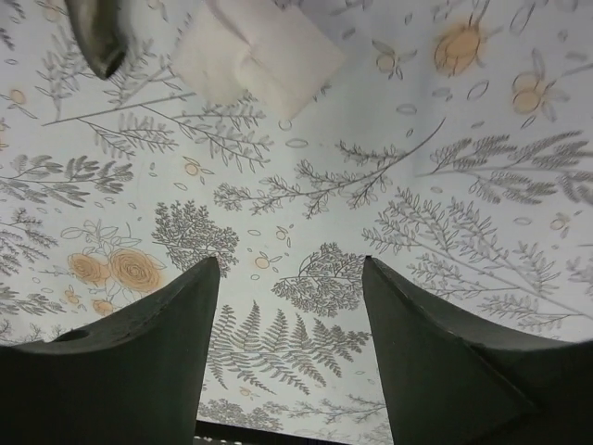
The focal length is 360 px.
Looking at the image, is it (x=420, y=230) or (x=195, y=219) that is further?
(x=195, y=219)

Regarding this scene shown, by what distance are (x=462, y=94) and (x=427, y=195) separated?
0.051 meters

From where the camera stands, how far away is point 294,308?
248 mm

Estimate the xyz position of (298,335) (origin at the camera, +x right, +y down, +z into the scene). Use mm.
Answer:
(3, 80, 260)

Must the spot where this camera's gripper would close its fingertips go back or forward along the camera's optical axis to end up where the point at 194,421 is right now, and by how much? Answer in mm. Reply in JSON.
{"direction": "back", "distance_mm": 34}

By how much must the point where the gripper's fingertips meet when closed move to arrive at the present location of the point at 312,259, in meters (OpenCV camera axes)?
(0.013, 0.004, 0.074)

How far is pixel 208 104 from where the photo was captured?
0.611 feet

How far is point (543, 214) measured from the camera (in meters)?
0.182

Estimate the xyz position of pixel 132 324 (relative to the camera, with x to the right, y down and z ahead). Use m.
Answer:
(-0.037, 0.023, 0.082)

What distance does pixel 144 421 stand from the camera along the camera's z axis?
76 mm

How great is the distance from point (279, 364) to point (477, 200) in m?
0.188

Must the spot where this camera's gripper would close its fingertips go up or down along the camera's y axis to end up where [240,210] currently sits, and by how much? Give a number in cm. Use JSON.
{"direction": "up", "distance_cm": 2.5}

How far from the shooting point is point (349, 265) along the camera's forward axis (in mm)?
221

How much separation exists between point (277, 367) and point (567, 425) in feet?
0.849

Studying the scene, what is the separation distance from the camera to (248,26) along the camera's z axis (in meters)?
0.136

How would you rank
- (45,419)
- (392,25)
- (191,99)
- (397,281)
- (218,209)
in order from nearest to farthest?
1. (45,419)
2. (397,281)
3. (392,25)
4. (191,99)
5. (218,209)

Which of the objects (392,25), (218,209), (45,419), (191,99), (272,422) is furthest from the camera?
(272,422)

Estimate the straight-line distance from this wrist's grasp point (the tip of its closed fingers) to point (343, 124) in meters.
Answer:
0.077

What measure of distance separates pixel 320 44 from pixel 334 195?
8.2 cm

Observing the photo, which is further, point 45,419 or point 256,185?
point 256,185

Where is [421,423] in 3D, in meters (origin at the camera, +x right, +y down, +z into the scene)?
(0.030, 0.048, 0.086)

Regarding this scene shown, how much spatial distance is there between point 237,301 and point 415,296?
0.174m

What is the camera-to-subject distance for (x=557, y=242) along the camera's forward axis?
188 millimetres

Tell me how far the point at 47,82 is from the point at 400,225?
0.210 meters

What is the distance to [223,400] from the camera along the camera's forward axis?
322 millimetres

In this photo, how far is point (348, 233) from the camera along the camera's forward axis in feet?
0.687
